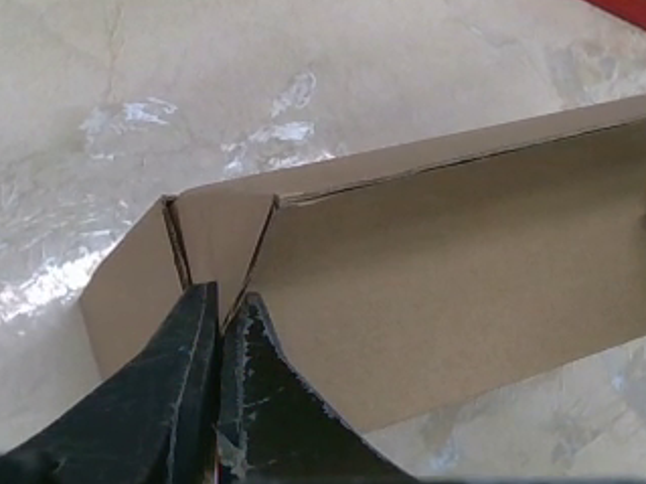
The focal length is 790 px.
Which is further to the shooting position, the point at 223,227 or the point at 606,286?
the point at 606,286

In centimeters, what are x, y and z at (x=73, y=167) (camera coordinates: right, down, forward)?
(-11.0, -3.3, 34.0)

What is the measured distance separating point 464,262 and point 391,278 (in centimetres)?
2.0

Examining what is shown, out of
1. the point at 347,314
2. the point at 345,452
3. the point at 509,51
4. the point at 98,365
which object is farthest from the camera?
the point at 509,51

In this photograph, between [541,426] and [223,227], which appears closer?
[223,227]

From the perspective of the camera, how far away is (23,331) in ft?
1.052

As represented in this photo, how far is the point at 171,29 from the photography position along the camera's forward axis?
1.209ft

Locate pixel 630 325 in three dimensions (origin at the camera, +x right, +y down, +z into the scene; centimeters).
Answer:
(7.9, 2.1, 21.2)

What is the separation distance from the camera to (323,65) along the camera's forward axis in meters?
0.396

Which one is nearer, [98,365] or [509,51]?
[98,365]

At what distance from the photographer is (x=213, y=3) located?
0.380 meters

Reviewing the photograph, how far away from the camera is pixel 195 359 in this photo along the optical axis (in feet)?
0.346

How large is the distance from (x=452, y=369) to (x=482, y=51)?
0.287 m

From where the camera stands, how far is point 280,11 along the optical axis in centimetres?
39.3

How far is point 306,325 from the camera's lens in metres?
0.176

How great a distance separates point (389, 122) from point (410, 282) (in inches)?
9.07

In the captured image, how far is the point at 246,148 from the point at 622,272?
0.666 ft

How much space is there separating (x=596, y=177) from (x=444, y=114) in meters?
0.214

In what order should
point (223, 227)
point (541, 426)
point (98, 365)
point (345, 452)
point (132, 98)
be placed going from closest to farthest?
point (345, 452) < point (223, 227) < point (98, 365) < point (132, 98) < point (541, 426)

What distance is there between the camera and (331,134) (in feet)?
1.282

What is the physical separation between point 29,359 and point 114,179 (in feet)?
0.278

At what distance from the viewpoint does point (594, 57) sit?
0.466m

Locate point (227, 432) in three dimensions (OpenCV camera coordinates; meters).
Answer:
(-0.010, 0.020, 0.083)
